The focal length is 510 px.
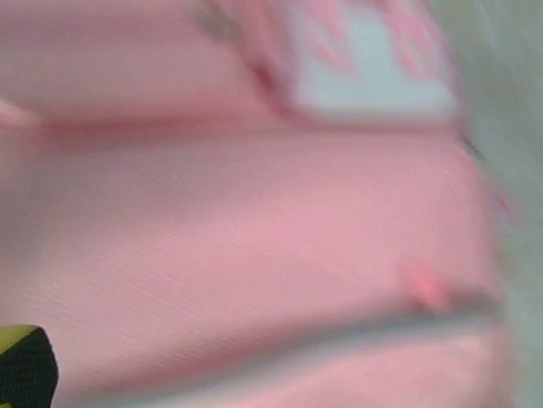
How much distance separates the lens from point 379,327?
236 mm

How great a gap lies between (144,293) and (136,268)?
0.010 m

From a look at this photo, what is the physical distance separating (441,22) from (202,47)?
0.321m

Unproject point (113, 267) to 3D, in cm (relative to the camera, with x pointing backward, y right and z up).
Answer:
(-20.6, -6.2, -2.5)

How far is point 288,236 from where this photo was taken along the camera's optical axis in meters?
0.235

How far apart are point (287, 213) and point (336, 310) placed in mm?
49

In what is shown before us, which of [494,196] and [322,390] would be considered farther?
[494,196]

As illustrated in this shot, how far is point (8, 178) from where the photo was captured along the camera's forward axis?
7.83 inches

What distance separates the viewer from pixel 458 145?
275 mm

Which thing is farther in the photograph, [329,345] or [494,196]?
[494,196]

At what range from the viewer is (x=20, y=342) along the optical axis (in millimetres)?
89

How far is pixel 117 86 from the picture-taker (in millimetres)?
220

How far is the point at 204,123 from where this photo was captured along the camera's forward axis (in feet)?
0.758

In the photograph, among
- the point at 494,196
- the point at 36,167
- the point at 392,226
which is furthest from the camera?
the point at 494,196

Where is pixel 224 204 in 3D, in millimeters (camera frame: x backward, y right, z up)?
(-228, -20, 0)

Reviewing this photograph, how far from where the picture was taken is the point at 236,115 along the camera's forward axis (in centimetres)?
23.6

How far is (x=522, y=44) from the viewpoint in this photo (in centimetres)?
51.3

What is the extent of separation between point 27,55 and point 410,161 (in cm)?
18.4

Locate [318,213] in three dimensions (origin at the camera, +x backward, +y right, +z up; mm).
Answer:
(-242, 22, -4)

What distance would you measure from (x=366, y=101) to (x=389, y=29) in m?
0.049

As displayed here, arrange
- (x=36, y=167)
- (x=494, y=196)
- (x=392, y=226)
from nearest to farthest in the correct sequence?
1. (x=36, y=167)
2. (x=392, y=226)
3. (x=494, y=196)

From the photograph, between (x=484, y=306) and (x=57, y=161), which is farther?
(x=484, y=306)

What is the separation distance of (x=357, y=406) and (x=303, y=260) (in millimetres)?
67
